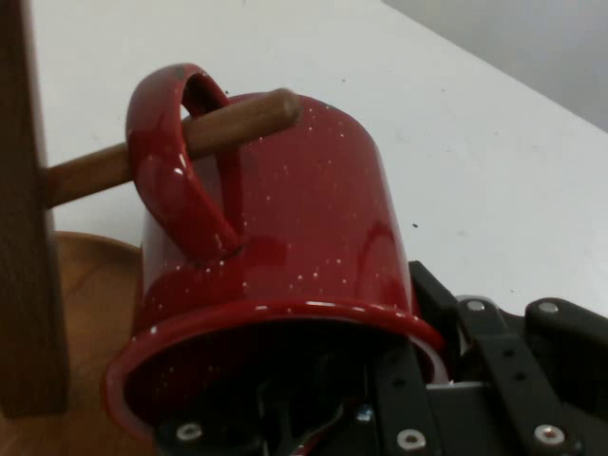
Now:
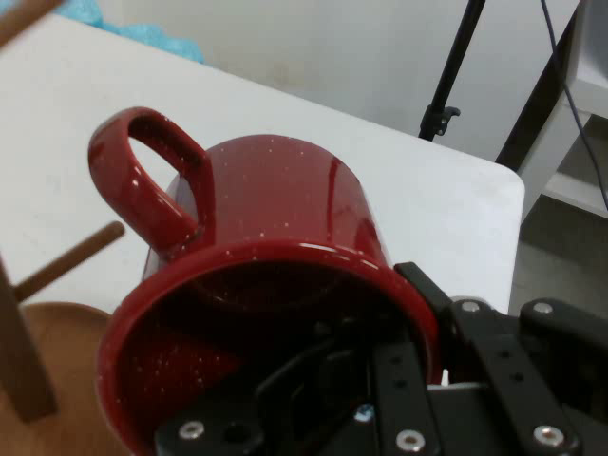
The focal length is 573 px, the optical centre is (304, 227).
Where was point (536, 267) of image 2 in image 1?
out of view
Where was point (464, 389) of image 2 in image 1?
on the gripper
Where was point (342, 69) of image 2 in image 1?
[503, 67]
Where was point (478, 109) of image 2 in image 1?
out of view
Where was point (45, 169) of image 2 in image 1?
[145, 65]
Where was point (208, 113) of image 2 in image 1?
[367, 52]
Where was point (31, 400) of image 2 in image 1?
[30, 391]
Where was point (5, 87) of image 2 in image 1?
out of view
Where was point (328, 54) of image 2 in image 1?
[492, 44]
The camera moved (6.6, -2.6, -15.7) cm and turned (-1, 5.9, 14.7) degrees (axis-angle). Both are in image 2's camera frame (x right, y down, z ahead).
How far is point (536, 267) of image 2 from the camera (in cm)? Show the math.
Match in image 1: out of view, so can't triangulate
Depth ≈ 131.3 cm
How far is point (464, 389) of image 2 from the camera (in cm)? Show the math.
Match in image 1: it moves with the camera, so can't triangulate
Depth ≈ 11.6 cm
